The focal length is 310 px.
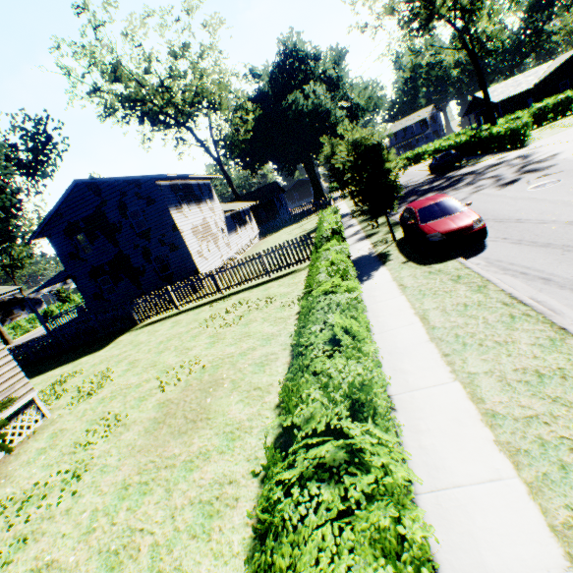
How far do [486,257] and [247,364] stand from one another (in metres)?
7.66

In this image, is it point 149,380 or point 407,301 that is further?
point 149,380

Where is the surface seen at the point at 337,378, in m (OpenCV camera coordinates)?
(0.57, 1.03, 3.52)

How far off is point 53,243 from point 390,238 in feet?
79.7

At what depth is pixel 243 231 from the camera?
35505 millimetres

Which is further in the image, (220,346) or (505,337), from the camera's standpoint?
(220,346)

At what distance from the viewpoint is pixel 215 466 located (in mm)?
5656

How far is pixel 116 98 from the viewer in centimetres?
3821

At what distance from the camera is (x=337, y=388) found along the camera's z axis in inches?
128

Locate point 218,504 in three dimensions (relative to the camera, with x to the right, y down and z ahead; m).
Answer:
(-1.05, 3.36, 4.86)

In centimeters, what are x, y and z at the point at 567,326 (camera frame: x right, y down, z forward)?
(472, 68, 533)

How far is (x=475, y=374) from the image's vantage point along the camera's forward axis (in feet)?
16.9

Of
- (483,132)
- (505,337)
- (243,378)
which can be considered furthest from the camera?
(483,132)

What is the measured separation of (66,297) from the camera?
51.5 m

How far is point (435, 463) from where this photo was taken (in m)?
4.03

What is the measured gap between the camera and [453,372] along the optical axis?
537 centimetres

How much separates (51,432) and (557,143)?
32.0 m

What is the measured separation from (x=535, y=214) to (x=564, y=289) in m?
5.95

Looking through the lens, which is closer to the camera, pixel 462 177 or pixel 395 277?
pixel 395 277

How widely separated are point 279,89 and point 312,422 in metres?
60.1

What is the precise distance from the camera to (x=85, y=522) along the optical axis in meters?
5.62

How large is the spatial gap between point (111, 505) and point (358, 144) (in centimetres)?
1344

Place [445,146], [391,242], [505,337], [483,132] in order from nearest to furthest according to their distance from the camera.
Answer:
[505,337], [391,242], [483,132], [445,146]
